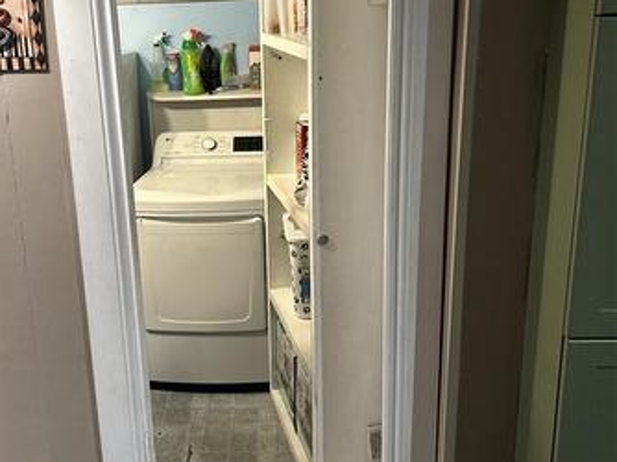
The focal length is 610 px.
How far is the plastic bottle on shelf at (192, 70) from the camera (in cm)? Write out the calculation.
Opposite edges: (189, 40), (193, 95)
Physical size ≈ 26.0 cm
Size in pixels = √((193 - 189)² + (95 - 40)²) = 55 px
Depth = focal length × physical size / size in pixels = 610 × 26.0 / 55 = 288.4 cm
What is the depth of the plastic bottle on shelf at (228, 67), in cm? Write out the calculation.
Opposite edges: (228, 43), (229, 84)
Physical size ≈ 19.8 cm
Size in pixels = √((229 - 228)² + (84 - 43)²) = 41 px
Depth = focal length × physical size / size in pixels = 610 × 19.8 / 41 = 294.6 cm
